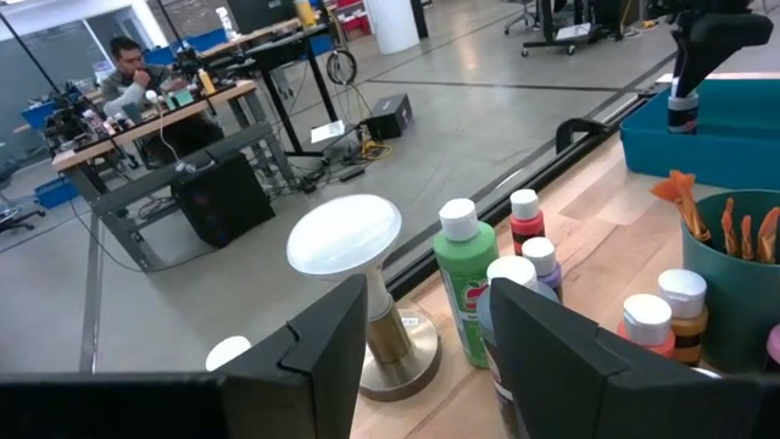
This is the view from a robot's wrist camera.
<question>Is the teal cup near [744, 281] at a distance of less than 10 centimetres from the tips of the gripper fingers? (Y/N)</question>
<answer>N</answer>
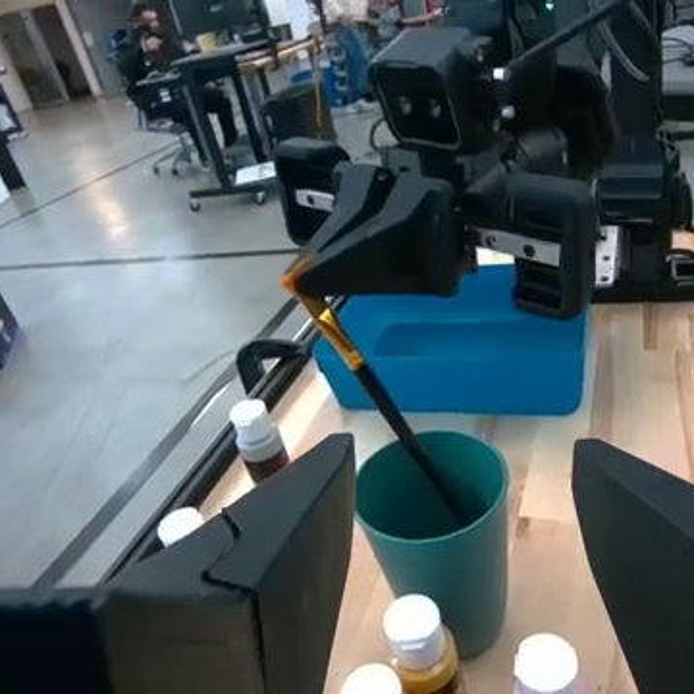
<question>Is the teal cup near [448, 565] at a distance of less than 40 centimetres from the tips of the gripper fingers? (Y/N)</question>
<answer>Y</answer>
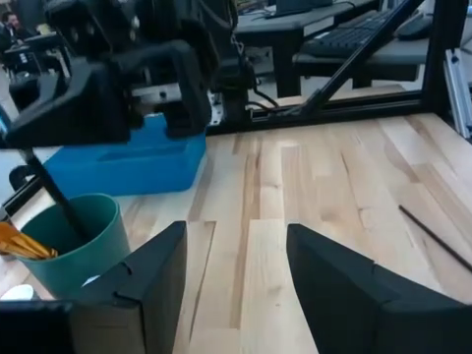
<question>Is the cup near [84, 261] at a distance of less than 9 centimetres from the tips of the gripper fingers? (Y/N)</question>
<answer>N</answer>
